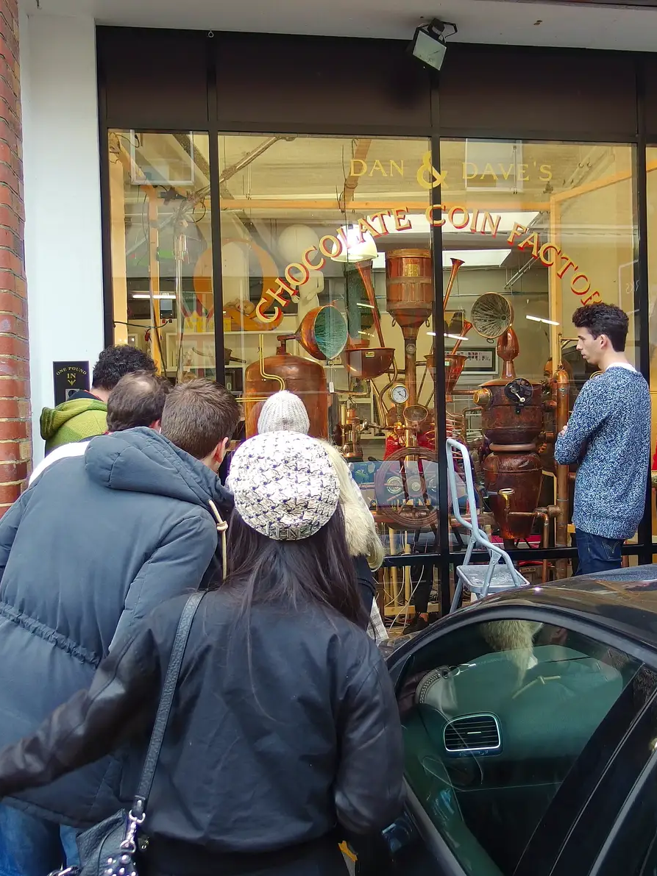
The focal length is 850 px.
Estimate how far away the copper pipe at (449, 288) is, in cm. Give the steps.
Edge pixels: (454, 258), (443, 314)
Real size ≈ 34.1 cm
Size in the image = sqrt((454 - 443)^2 + (314 - 258)^2) = 57 px
Distance = focal length * real size / size in the image = 850 * 34.1 / 57 = 508.5 cm
